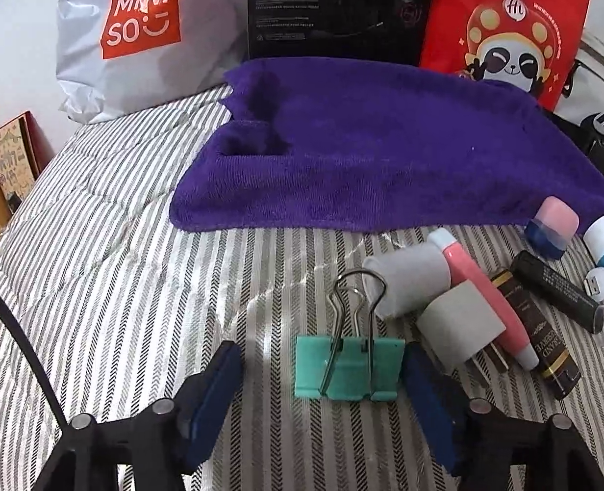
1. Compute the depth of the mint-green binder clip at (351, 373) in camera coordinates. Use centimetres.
10.3 cm
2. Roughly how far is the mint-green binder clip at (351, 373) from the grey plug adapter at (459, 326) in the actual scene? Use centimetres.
4.6 cm
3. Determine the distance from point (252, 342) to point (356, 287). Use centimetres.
5.5 cm
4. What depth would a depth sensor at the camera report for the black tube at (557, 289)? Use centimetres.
12.6 cm
